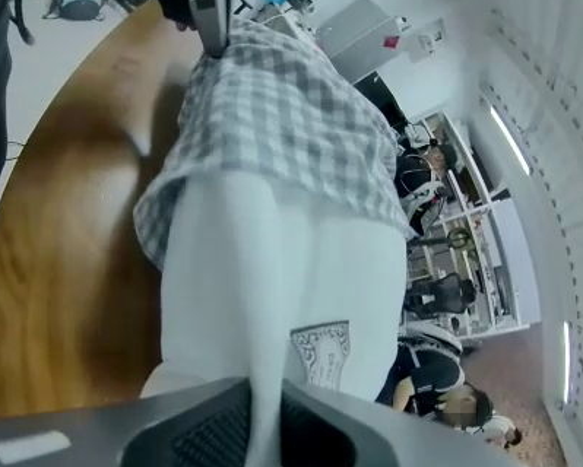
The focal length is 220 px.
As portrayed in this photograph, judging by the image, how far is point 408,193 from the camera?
4.354ft

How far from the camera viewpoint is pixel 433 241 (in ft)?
4.644

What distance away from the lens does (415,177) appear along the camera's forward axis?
52.47 inches

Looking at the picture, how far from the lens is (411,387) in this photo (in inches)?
38.43

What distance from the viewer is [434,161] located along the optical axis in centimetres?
138.2

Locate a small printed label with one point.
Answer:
(319,352)

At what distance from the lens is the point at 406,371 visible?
1.093m

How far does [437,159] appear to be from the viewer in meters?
1.379

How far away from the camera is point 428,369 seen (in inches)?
40.56
